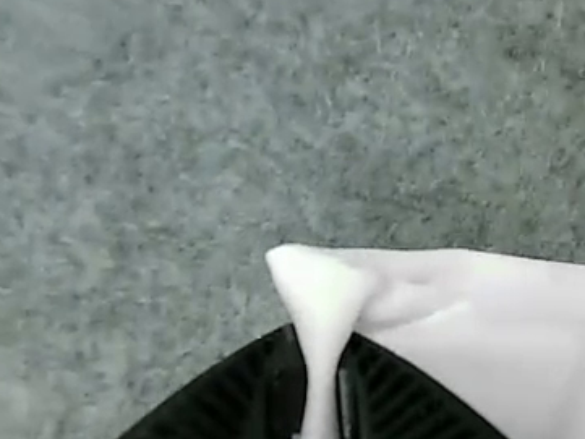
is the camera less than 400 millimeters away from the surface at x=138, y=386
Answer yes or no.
yes
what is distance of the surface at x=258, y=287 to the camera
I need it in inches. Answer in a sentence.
In this image, the depth of the surface at x=258, y=287 is roughly 6.8 inches.
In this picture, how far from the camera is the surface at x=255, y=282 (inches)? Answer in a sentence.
The surface at x=255, y=282 lies at roughly 6.8 inches from the camera.
